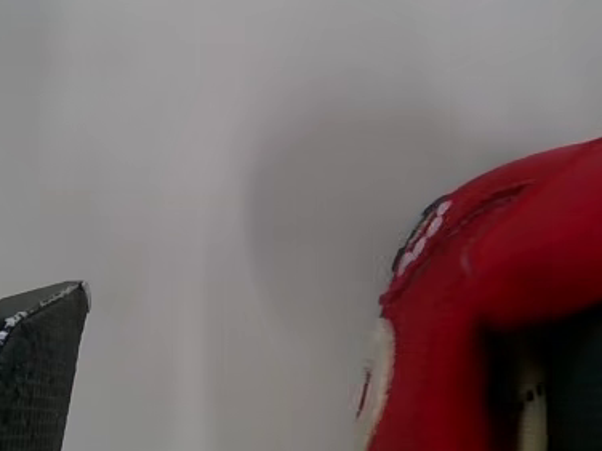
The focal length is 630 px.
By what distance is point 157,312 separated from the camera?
0.421ft

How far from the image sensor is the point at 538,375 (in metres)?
0.09

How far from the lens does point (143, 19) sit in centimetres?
14.0

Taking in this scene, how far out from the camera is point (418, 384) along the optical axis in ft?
0.27

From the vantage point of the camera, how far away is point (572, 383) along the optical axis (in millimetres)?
87

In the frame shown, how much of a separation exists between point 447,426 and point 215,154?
0.08 meters

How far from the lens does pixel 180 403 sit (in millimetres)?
125

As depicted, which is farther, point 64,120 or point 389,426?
point 64,120

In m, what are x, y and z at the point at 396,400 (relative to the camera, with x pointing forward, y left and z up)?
(0.085, -0.013, -0.024)

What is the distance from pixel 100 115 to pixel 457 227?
8.2 centimetres

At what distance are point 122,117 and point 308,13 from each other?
46 mm

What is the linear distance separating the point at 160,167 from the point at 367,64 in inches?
1.94

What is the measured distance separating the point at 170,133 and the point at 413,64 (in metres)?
0.05

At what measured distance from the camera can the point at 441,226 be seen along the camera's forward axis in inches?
4.02

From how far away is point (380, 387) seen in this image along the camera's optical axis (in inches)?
3.53

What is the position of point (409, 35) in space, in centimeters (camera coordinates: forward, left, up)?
(14.0, -2.3, 4.1)

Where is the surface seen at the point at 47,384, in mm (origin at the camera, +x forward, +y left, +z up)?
(78, 33, -21)

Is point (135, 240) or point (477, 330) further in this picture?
point (135, 240)

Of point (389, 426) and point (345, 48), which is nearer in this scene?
point (389, 426)

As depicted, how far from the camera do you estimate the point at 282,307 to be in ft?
0.42
